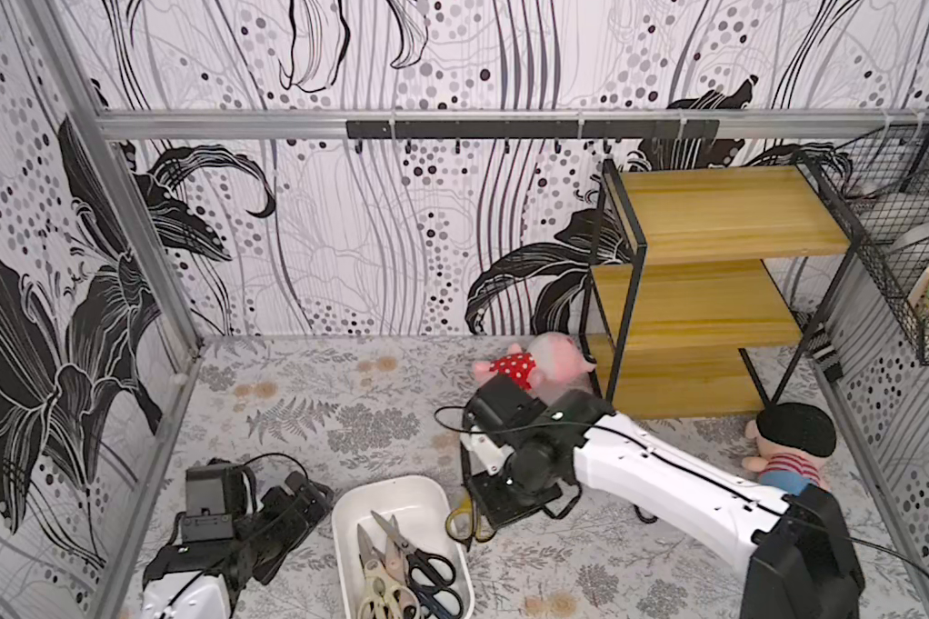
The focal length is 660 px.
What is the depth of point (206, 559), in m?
0.61
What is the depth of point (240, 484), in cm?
70.1
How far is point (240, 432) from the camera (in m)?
1.11
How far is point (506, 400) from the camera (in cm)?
70.1
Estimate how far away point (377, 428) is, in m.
1.11
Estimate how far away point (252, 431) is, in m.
1.11
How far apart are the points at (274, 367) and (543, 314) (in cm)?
50.3
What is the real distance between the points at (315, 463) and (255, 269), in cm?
36.1
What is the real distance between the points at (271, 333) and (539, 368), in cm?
52.2
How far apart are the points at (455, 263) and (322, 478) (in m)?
0.43
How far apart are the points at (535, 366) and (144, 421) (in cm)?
67.0
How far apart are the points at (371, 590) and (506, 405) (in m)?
0.37
